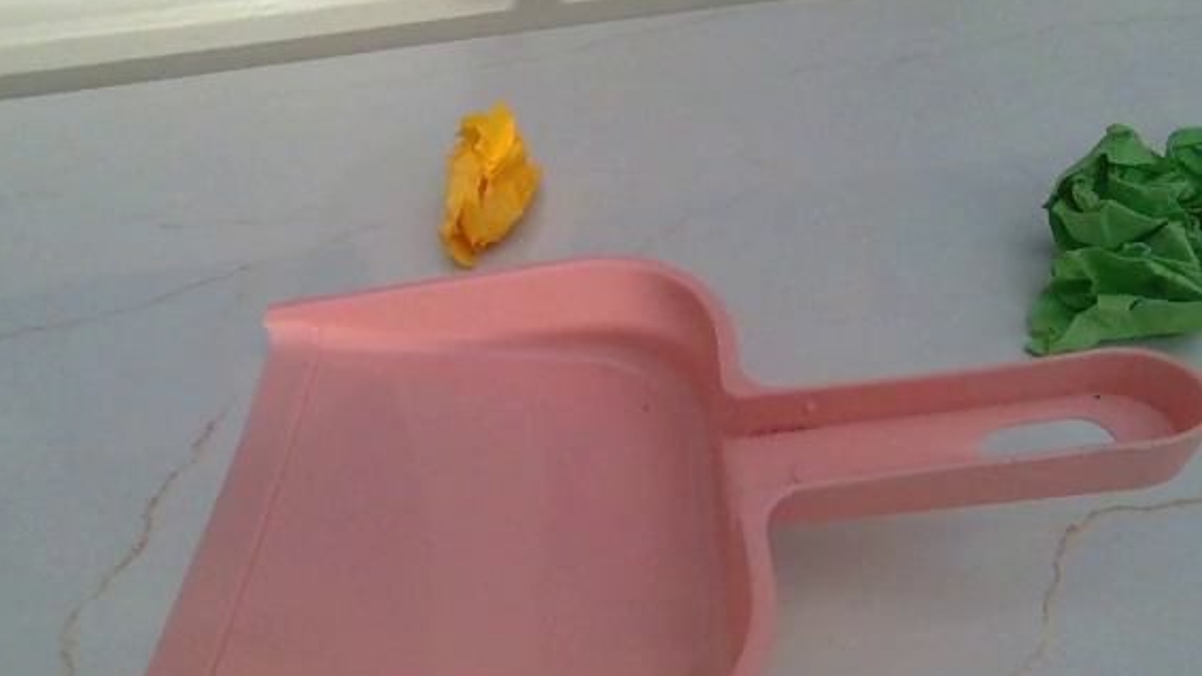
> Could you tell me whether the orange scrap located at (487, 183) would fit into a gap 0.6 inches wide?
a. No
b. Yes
a. No
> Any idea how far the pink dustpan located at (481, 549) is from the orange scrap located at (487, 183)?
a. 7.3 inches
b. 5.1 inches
b. 5.1 inches
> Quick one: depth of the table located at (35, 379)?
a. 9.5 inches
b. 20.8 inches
a. 9.5 inches
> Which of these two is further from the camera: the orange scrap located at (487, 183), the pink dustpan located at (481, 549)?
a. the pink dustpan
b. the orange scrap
b. the orange scrap
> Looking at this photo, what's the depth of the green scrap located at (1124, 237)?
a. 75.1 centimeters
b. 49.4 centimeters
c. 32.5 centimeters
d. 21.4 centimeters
d. 21.4 centimeters
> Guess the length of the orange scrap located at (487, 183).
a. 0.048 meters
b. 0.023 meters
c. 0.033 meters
a. 0.048 meters
